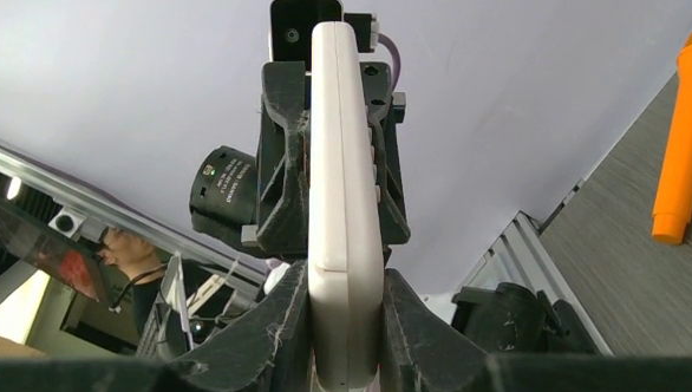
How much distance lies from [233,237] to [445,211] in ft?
1.563

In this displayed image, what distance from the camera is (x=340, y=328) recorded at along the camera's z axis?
0.117m

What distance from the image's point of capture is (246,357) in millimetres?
80

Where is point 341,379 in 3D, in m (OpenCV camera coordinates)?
(-0.001, 0.045, 0.124)

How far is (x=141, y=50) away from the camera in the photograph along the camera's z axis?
0.677m

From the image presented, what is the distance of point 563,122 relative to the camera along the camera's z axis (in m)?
0.701

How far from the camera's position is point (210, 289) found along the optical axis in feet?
2.480

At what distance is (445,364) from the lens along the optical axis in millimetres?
77

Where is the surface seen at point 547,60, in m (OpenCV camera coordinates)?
(0.264, -0.176, 0.668)

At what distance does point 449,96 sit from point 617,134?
243mm

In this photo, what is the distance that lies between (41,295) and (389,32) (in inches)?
180.32

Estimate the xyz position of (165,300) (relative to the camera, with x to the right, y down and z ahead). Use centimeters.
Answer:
(-27.0, 15.7, 76.4)

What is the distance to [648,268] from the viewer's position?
0.479 meters

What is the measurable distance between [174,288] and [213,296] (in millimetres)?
59

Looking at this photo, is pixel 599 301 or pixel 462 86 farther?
pixel 462 86

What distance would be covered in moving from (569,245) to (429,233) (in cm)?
22.2

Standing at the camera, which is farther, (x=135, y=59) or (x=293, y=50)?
(x=135, y=59)

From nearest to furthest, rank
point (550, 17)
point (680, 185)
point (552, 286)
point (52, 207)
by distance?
point (680, 185) < point (552, 286) < point (550, 17) < point (52, 207)

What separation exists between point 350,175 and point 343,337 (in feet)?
0.136

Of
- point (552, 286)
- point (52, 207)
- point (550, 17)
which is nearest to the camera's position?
point (552, 286)

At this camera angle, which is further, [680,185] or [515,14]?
[515,14]

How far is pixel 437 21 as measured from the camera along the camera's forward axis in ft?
2.143

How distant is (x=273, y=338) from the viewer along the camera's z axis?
90mm
